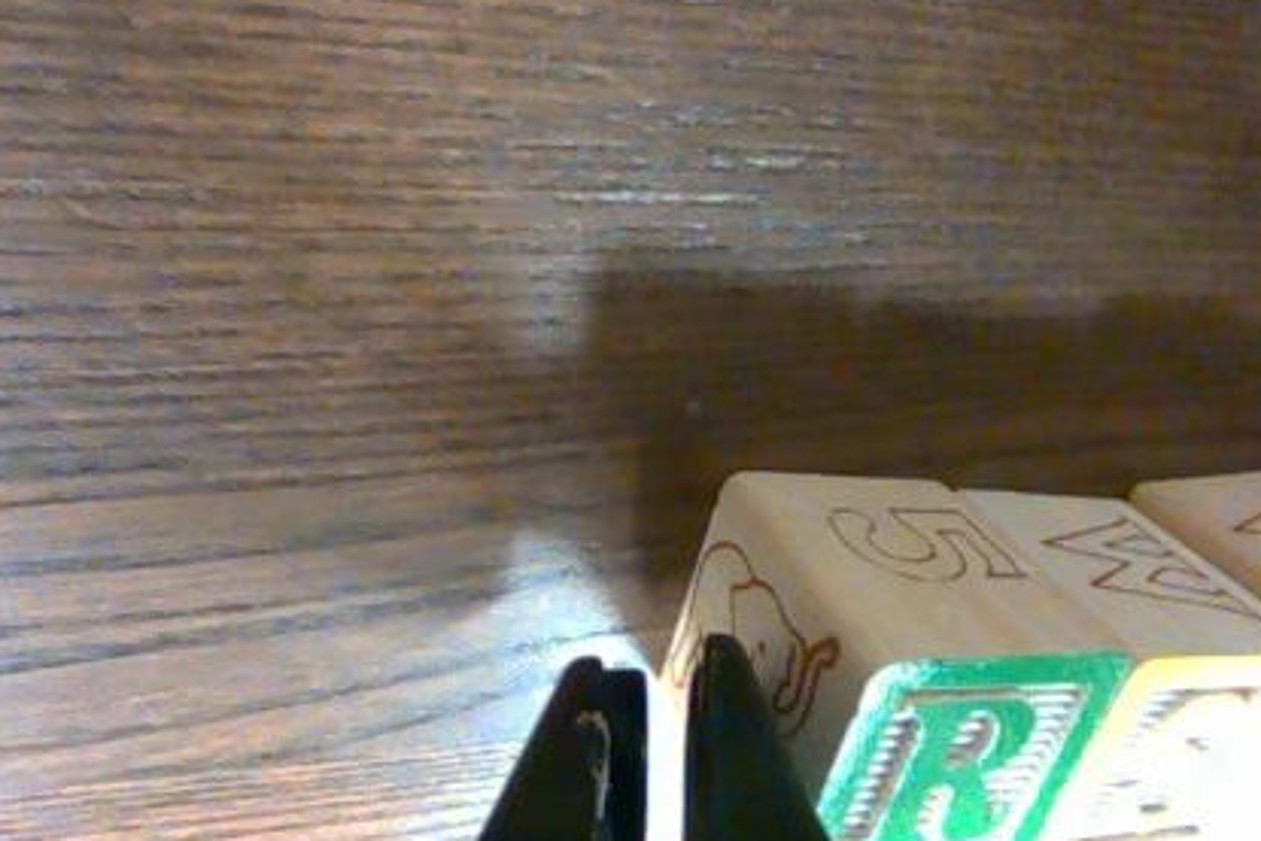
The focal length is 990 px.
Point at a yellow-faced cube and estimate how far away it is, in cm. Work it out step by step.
Location: (1229, 687)
Endpoints: (1134, 512), (1198, 836)
Apparent size = sqrt((1198 - 1134)^2 + (836 - 512)^2) = 330 px
Physical size: about 3.6 cm
Distance = focal length * physical size / apparent size = 990 * 3.6 / 330 = 10.8 cm
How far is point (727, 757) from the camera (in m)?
0.072
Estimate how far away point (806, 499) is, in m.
0.105
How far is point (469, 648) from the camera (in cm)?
10.6
